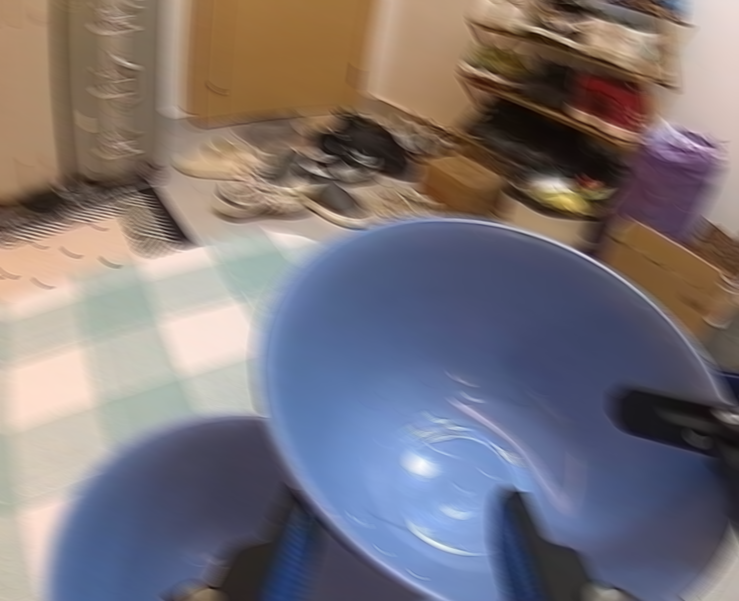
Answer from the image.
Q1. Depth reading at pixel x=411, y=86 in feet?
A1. Roughly 9.6ft.

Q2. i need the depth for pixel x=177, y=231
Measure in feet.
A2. Roughly 5.9ft.

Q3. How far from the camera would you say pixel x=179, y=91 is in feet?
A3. Roughly 8.3ft.

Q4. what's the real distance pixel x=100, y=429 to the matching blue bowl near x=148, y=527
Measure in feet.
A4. Roughly 0.6ft.

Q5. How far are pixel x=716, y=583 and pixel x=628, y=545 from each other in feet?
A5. Roughly 4.3ft.

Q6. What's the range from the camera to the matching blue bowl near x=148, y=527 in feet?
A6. Roughly 0.9ft.

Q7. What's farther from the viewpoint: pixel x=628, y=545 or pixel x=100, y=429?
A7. Pixel x=100, y=429.

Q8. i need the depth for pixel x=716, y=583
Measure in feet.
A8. Roughly 3.1ft.

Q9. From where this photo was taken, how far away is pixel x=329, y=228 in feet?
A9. Roughly 6.2ft.

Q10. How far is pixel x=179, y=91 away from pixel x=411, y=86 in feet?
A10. Roughly 4.5ft.

